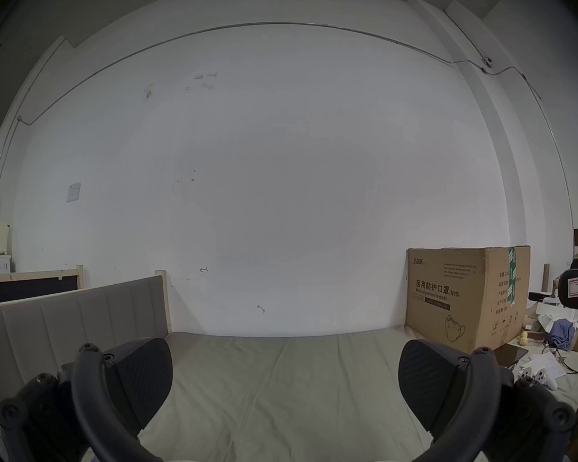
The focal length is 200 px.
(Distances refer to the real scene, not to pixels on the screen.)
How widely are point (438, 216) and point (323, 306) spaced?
39.77 inches

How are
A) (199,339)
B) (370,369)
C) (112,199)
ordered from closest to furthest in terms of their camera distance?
(370,369) < (199,339) < (112,199)

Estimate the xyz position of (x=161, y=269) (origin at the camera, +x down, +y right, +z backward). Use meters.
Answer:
(0.230, -0.796, -1.104)

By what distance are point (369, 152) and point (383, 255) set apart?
66.6cm

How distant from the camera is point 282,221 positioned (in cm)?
116.0

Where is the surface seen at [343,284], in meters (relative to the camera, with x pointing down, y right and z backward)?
(0.308, 0.322, -1.137)

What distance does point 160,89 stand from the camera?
1.234 metres

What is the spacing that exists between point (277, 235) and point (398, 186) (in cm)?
84.8

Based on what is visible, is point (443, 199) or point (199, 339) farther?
point (443, 199)

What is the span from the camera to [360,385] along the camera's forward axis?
56.8 centimetres

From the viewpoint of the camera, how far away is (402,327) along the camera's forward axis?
1.057m

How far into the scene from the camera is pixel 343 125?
1.229 meters

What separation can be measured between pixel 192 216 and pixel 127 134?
99.4cm

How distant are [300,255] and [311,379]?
66.4 centimetres

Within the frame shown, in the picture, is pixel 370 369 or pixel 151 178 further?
pixel 151 178

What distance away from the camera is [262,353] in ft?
2.843

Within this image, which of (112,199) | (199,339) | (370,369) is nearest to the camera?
(370,369)

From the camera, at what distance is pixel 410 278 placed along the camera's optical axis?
1135 mm

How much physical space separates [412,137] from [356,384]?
1.560 meters

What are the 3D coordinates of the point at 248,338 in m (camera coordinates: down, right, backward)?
(0.608, -0.230, -1.035)

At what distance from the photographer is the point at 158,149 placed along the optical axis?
1181 millimetres

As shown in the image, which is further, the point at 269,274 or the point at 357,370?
the point at 269,274

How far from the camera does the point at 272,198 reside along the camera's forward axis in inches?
46.09
